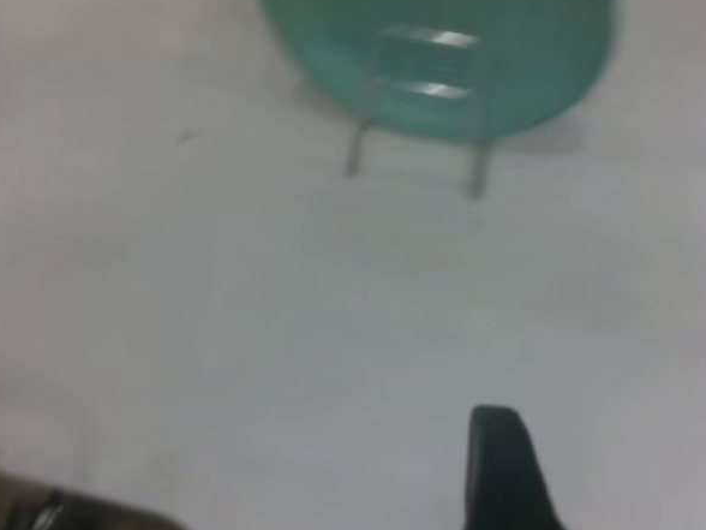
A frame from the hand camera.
**Say the depth of point (383, 221).**
48.0 cm

**Let me know whether the rack at (423, 102) is farther from the camera than 36 cm. Answer yes or no.**
Yes

**which one closer to camera, point (286, 490) or point (428, 213)?**
Point (286, 490)

